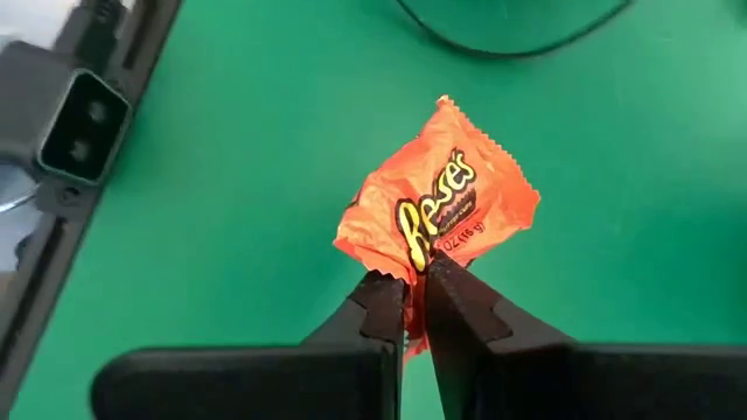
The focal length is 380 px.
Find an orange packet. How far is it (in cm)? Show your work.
Pixel: (447, 198)
Endpoints: (370, 175), (467, 263)
Size in pixels = sqrt((467 - 370)**2 + (263 - 175)**2) = 131 px
Actual size ~ 3.9 cm
Distance from the camera = focal length * actual size / size in pixels = 380 * 3.9 / 131 = 11.3 cm
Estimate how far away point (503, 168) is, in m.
0.12
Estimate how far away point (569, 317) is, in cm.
23.7
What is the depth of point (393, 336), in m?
0.06
